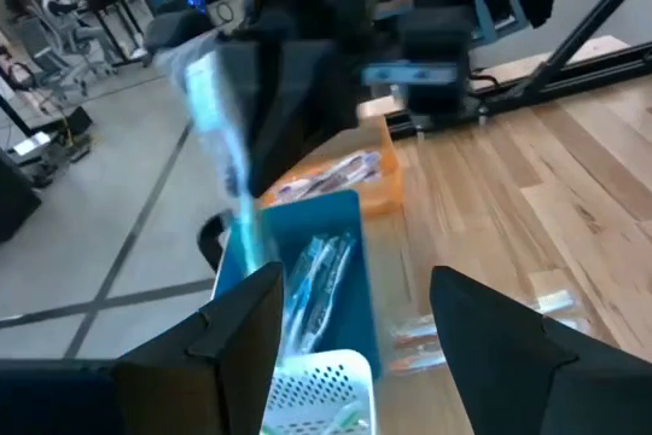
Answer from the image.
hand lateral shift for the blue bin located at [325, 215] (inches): left 0.4
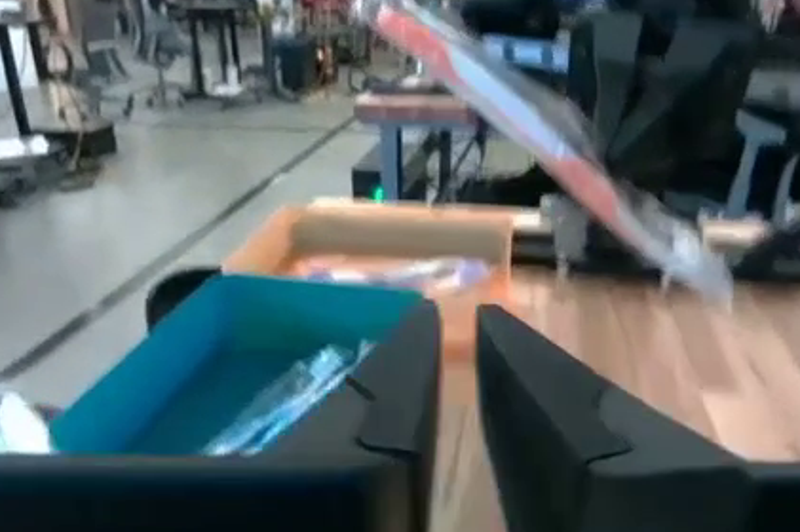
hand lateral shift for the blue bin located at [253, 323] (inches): left 5.5
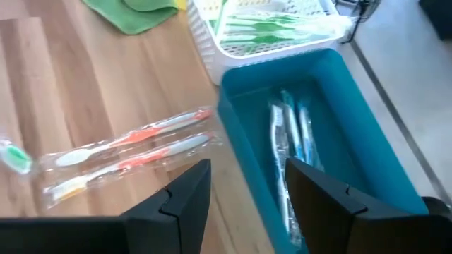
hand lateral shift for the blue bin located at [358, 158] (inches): right 7.0
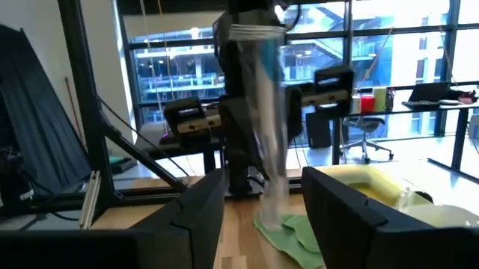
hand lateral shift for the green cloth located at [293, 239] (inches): right 3.4
